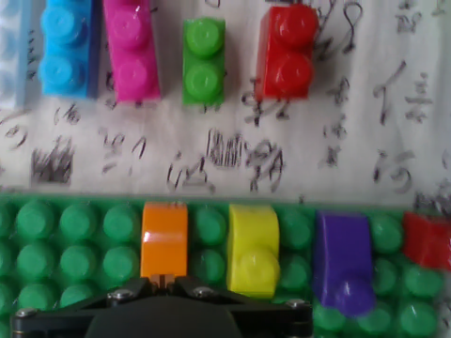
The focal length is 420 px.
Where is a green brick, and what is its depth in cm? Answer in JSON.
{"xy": [202, 57], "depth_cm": 30.2}
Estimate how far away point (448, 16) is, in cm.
32.1
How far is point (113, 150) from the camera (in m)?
0.34
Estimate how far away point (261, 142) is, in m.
0.34
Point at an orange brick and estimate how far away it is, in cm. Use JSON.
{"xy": [164, 238], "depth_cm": 29.5}
